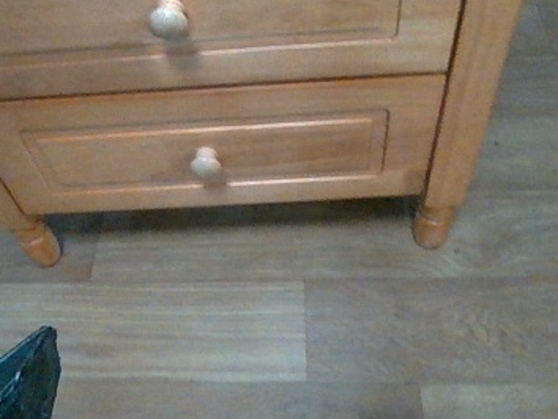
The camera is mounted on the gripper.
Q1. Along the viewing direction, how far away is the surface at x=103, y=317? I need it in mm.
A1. ~633 millimeters

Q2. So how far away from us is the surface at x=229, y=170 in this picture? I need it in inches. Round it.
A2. ~21 inches

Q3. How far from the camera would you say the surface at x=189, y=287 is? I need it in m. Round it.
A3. ~0.65 meters

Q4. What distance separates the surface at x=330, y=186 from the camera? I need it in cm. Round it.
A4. ~56 centimeters

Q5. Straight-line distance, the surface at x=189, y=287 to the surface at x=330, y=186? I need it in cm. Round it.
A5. ~19 centimeters

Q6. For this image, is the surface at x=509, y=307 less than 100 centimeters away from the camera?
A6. yep

